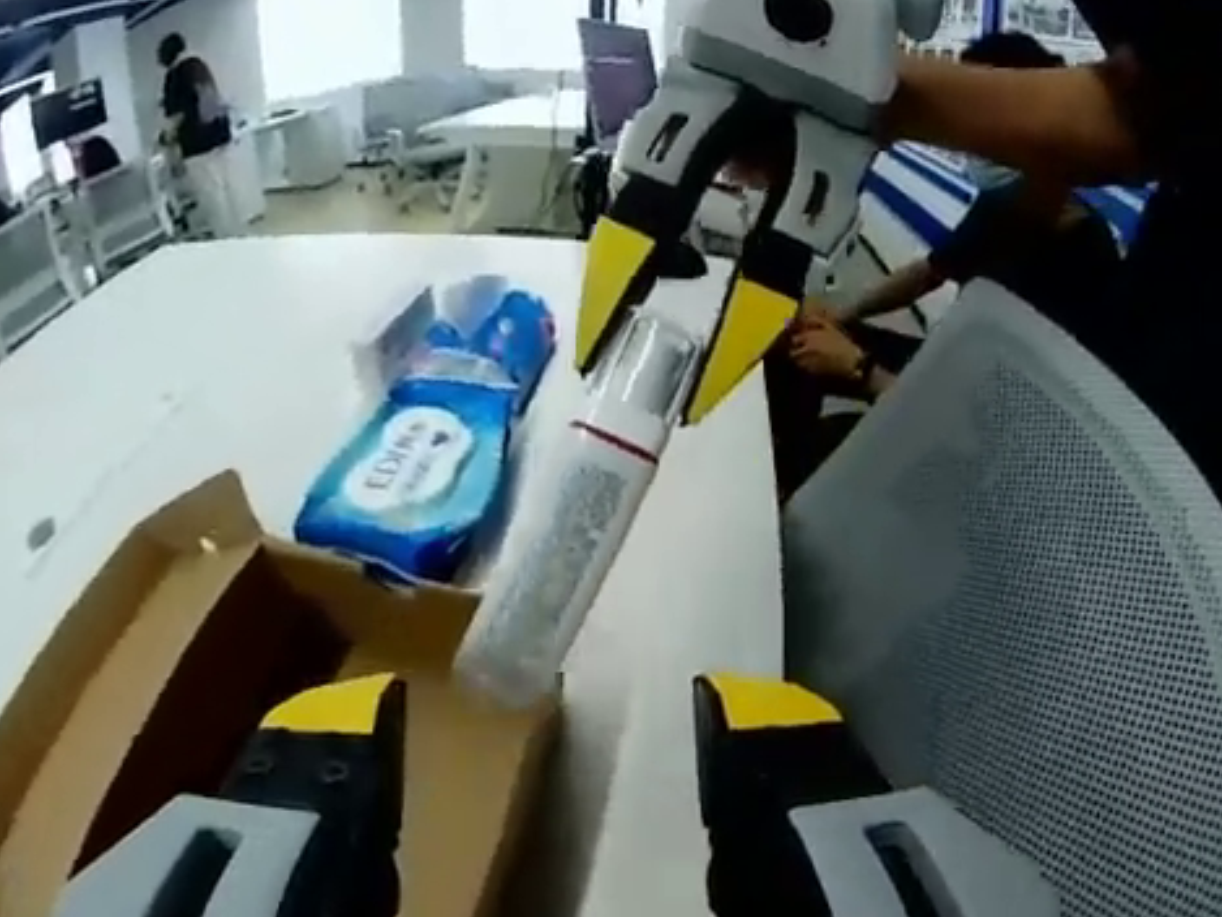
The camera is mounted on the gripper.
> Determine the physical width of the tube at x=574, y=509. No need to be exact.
0.02 metres, roughly.
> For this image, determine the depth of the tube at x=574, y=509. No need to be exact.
It's 0.14 metres away.
